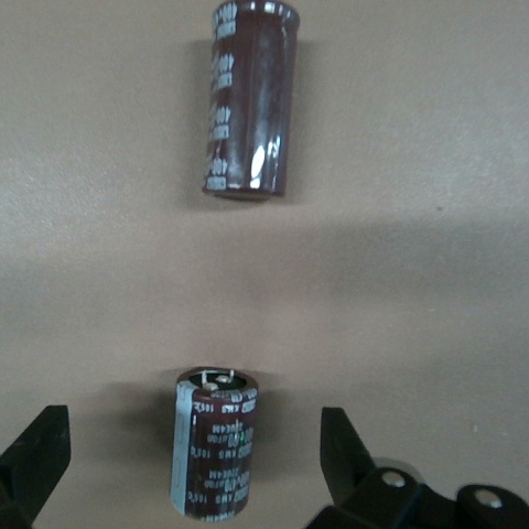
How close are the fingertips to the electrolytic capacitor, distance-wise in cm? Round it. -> 2cm away.
